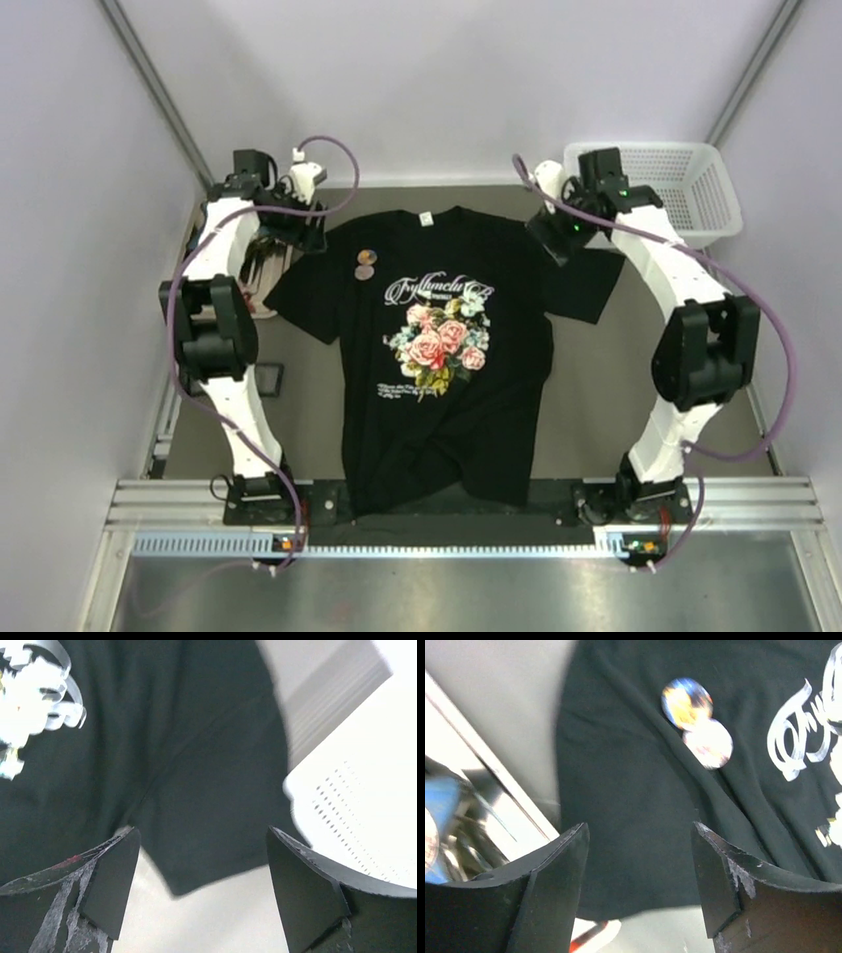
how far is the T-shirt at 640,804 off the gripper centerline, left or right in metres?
right: 0.002 m
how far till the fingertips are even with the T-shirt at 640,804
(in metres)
about 0.081 m
